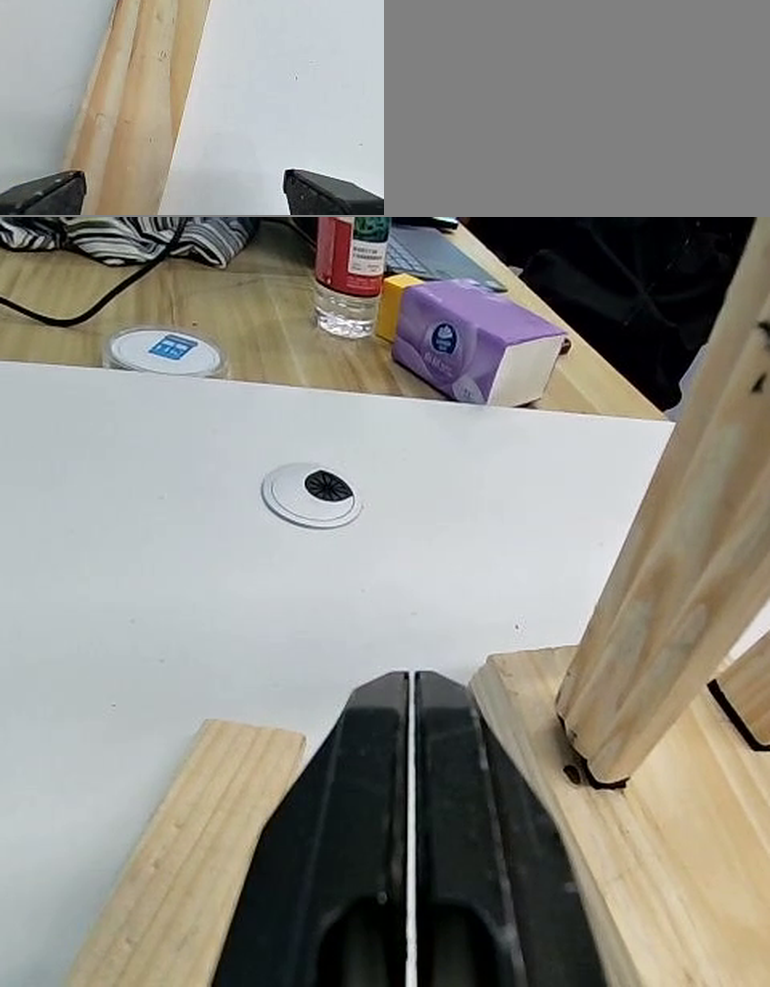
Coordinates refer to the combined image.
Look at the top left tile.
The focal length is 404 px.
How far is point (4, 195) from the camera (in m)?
0.075
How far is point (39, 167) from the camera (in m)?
0.119
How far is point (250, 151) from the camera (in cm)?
12.6
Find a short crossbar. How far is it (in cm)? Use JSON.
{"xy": [145, 103], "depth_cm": 11.5}
